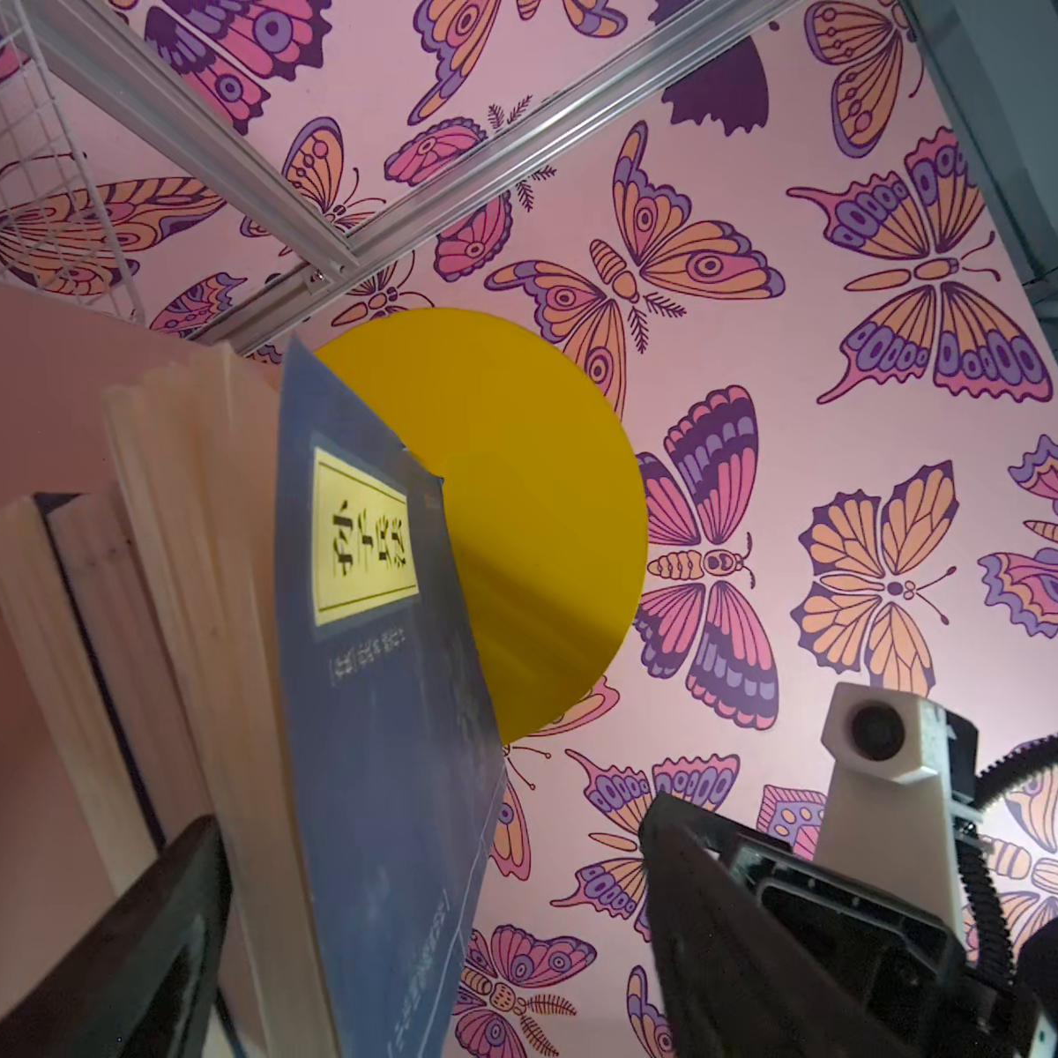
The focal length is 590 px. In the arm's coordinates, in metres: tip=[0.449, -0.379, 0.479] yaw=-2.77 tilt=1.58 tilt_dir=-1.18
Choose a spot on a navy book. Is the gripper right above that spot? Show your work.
Navy book: at (394, 751)
Going straight down, the gripper lands at: (366, 884)
Gap right in the picture ≈ 0.003 m
Gap up in the picture ≈ 0.029 m
Picture right, in the arm's axes = (cos(yaw), sin(yaw)) = (cos(-2.77), sin(-2.77)) = (-0.932, -0.363)
Picture up, in the arm's axes = (-sin(yaw), cos(yaw)) = (0.363, -0.932)
Move = gap right · picture right + gap up · picture up = 0.003 · (-0.932, -0.363) + 0.029 · (0.363, -0.932) = (0.008, -0.028) m
Target = tip + move = (0.449, -0.379) + (0.008, -0.028) = (0.457, -0.407) m
Length of the move = √(0.008² + (-0.028)²) = 0.029 m
Lined up (within 0.02 m)? 0.029 ≥ 0.02, so no
